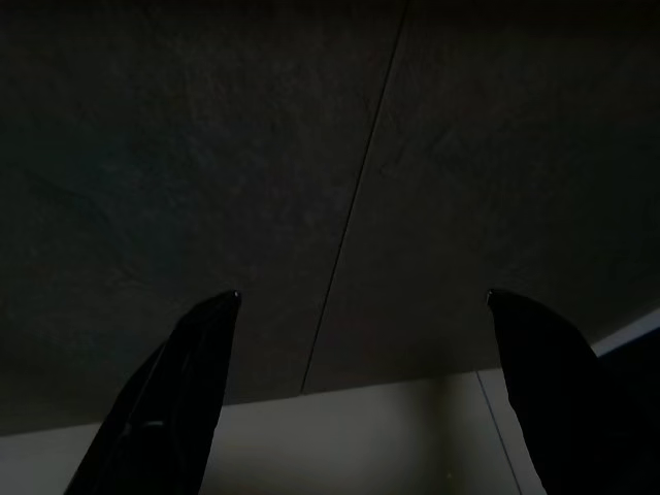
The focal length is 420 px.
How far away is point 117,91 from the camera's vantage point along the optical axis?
214mm

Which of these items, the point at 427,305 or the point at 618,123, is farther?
the point at 427,305

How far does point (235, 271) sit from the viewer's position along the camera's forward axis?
1.245 ft

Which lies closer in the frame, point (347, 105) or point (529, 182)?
point (347, 105)

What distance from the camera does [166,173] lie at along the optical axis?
10.53 inches

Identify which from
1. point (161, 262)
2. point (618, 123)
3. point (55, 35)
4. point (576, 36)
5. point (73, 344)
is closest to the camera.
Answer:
point (55, 35)

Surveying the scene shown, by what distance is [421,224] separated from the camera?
1.184 feet

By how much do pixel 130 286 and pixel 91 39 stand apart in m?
0.236

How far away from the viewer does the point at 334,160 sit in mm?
281

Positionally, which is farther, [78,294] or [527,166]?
[78,294]

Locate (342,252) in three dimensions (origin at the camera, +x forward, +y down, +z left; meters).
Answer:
(0.380, 0.012, -0.013)

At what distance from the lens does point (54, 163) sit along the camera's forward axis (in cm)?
24.6

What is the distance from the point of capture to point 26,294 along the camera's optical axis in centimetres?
36.0

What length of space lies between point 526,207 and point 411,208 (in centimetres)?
10.9

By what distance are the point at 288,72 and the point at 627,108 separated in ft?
0.768

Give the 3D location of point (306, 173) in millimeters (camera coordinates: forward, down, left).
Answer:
(288, -45, 15)

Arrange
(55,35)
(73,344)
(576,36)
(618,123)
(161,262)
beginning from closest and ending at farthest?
(55,35) < (576,36) < (618,123) < (161,262) < (73,344)

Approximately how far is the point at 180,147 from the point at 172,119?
0.073ft

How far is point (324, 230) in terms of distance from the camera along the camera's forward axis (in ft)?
1.137

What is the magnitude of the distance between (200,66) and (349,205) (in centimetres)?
15.3

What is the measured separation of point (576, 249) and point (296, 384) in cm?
47.3

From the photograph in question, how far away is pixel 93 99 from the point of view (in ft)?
0.708

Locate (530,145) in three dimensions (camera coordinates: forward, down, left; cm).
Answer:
(29.9, -6.7, -14.6)
